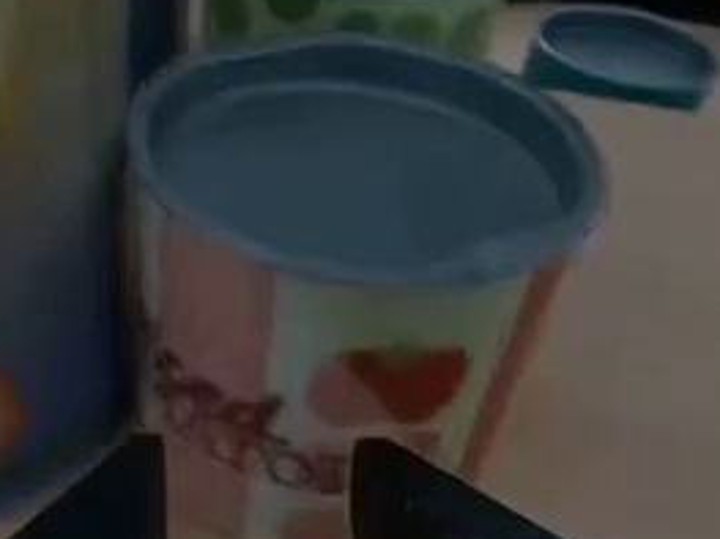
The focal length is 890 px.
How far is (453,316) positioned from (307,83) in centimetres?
5.4

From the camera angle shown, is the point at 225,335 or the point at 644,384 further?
the point at 644,384

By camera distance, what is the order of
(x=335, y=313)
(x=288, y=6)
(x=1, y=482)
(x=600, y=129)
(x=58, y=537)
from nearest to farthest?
(x=58, y=537) < (x=335, y=313) < (x=1, y=482) < (x=288, y=6) < (x=600, y=129)

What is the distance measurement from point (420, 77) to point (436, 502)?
77mm

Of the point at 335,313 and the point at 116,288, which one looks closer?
the point at 335,313

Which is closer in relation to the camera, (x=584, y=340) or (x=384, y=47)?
(x=384, y=47)

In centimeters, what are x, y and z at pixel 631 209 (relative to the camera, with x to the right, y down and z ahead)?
(6.5, -1.4, 23.5)

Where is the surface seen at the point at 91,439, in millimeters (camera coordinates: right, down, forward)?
(-44, 28, 139)

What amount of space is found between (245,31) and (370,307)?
0.292 feet

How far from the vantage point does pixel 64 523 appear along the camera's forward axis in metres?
0.074

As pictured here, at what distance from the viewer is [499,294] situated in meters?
0.107

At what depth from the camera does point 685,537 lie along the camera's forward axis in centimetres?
15.7

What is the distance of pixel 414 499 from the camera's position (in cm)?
8.8

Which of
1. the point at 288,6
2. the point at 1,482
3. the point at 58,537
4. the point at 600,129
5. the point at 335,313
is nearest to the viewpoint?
the point at 58,537

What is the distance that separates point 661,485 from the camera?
0.540 ft

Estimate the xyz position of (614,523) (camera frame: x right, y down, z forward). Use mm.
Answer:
(42, 43, 156)

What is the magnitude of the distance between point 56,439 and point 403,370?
0.189 ft

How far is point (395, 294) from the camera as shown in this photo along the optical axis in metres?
0.102

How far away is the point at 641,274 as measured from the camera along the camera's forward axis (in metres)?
0.213

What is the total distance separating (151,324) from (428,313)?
4.2 cm

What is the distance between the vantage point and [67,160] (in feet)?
0.352

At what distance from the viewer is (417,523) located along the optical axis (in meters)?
0.085

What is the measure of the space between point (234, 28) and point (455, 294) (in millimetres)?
93
